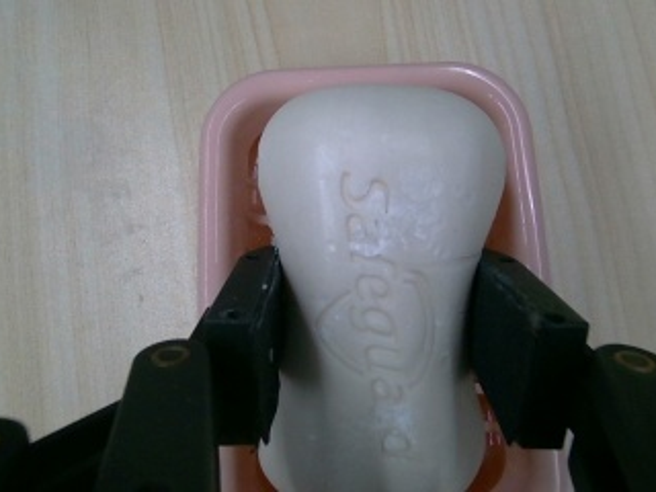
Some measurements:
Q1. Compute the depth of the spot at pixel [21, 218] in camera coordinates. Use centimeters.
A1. Approximately 14.8 centimeters.

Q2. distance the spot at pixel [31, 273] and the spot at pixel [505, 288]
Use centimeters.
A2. Around 14.5 centimeters, point to point.

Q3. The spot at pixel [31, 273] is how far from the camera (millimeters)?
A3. Close to 145 millimeters.

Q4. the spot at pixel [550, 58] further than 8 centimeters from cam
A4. yep

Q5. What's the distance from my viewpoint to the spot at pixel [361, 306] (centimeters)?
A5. About 7.4 centimeters.

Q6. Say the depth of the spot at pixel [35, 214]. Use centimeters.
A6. Estimated at 14.8 centimeters.

